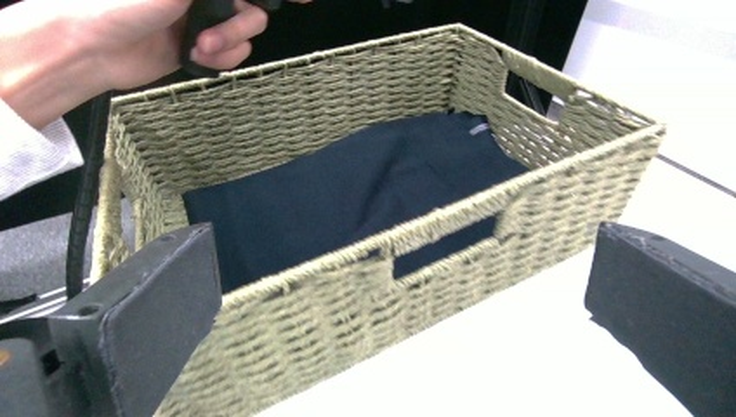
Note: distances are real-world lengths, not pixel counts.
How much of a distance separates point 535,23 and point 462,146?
1100 mm

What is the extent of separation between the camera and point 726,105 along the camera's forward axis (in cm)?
111.0

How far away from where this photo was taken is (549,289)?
1.014ft

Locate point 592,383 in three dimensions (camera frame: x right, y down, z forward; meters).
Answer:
(0.152, 0.118, 0.253)

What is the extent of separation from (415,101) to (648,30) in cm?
121.5

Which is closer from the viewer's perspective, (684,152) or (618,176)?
(618,176)

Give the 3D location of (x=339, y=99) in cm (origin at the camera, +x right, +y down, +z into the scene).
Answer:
(-3.1, -12.1, 42.2)

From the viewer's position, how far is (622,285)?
3.18 inches

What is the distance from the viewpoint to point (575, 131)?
336 mm

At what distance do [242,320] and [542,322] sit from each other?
0.733 feet

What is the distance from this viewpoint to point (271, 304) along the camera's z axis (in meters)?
0.187

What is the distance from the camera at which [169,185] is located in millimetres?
393

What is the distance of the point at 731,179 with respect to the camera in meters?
1.166

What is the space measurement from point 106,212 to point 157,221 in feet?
0.392

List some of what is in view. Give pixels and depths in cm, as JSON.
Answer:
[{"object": "dark folded cloth", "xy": [348, 197], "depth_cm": 36.8}]

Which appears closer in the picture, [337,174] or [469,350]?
[469,350]

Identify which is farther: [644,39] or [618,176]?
[644,39]

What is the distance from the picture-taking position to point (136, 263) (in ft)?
0.228
